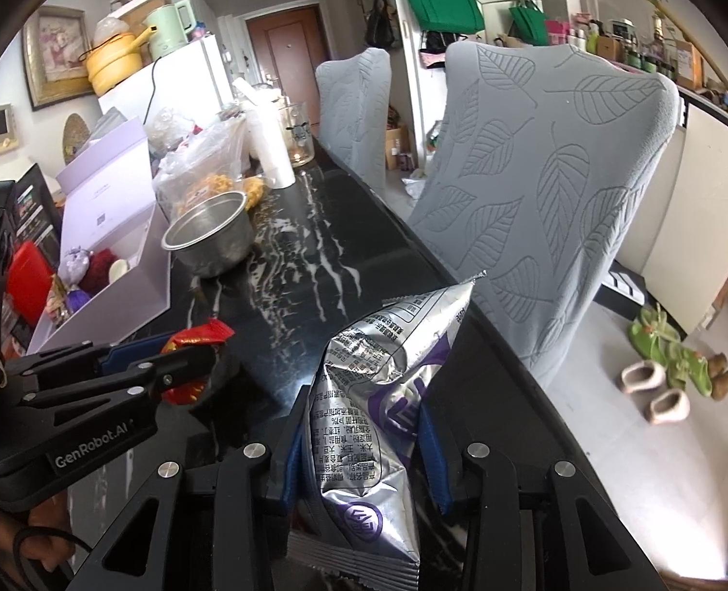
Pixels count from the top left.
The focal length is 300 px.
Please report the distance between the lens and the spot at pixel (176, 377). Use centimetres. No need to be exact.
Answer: 12
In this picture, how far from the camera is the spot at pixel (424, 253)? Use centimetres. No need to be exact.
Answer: 24
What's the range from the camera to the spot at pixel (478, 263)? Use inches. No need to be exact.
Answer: 18
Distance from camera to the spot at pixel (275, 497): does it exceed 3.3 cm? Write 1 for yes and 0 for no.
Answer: 1
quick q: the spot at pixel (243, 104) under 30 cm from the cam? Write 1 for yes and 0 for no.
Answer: 0
